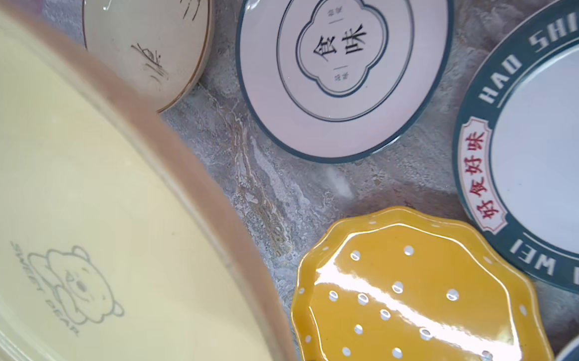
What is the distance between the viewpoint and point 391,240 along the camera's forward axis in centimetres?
27.8

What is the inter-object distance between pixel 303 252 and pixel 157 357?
21.1 centimetres

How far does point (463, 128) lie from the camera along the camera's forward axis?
23.8 cm

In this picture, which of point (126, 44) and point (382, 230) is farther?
point (126, 44)

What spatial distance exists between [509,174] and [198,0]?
0.31 m

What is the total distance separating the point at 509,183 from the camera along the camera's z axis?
0.24 m

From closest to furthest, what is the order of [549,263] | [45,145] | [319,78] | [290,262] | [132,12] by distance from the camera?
[45,145] → [549,263] → [319,78] → [290,262] → [132,12]

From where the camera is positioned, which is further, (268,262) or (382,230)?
(268,262)

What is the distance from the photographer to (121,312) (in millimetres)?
124

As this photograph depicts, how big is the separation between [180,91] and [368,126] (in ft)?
0.66

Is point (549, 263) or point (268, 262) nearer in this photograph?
point (549, 263)

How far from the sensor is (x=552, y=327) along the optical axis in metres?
0.24

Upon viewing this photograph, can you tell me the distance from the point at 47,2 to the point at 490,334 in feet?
2.02

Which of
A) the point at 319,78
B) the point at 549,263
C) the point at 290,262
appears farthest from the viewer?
the point at 290,262

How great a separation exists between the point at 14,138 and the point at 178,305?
6.9 cm

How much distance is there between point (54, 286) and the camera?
0.13 meters

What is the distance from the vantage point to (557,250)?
0.23m

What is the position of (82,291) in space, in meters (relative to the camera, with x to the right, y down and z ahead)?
(-0.079, 0.039, 0.127)

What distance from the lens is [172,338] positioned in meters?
0.12

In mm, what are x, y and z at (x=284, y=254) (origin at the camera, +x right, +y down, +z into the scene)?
(-5, 70, 337)

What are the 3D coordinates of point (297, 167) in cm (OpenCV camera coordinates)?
(0.8, -1.1, 31.9)

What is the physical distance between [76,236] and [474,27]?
271 mm

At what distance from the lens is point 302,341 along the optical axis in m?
0.31
